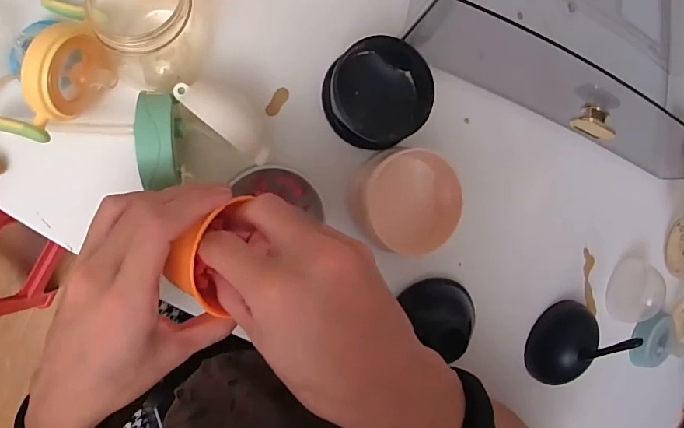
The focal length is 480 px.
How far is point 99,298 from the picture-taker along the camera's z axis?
19.5cm

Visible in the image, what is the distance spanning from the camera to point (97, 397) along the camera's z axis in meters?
0.210

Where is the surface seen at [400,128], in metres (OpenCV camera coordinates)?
(0.044, -0.060, 0.344)

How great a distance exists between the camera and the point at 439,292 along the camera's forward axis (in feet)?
1.200

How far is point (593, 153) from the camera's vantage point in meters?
0.391

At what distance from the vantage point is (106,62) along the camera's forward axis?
272mm

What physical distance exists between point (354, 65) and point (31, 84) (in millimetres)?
228

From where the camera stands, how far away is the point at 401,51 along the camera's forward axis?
32.1 centimetres

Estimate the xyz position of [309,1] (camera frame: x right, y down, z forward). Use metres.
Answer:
(-0.020, -0.161, 0.341)

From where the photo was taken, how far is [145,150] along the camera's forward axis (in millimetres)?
262

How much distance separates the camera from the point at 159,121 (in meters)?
0.263

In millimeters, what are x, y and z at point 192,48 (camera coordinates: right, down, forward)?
(-109, -122, 324)

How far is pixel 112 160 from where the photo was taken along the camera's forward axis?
1.062ft
